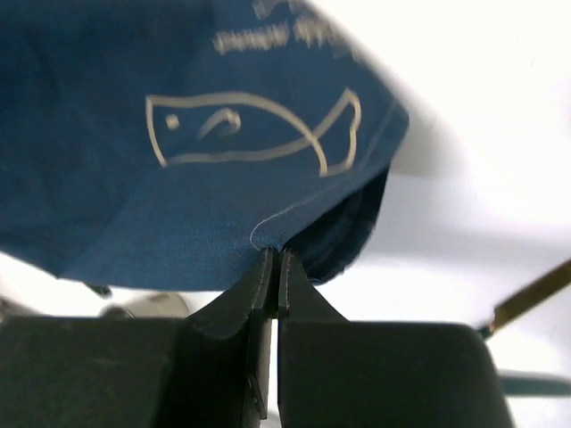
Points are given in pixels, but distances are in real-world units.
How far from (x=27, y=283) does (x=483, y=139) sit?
2.407 ft

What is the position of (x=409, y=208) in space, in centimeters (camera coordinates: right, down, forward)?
(10.9, -0.3, 33.0)

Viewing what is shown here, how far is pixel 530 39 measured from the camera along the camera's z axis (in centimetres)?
28.4

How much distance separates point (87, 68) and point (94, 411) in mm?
382

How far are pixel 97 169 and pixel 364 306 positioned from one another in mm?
293

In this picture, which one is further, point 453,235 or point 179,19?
point 179,19

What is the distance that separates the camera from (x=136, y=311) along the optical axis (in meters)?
0.448

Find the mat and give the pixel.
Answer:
(179, 178)

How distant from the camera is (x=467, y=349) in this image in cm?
3.2

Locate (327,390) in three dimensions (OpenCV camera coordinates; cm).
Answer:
(0.3, 1.5, 2.9)

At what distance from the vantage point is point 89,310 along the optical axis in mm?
543

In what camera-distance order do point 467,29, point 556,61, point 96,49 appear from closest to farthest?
point 556,61 → point 467,29 → point 96,49

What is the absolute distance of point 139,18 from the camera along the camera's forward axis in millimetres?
341

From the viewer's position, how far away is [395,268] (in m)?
0.339

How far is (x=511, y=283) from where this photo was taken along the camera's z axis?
11.76 inches

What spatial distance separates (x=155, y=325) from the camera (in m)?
0.033

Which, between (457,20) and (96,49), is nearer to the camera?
(457,20)

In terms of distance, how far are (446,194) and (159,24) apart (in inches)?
12.82
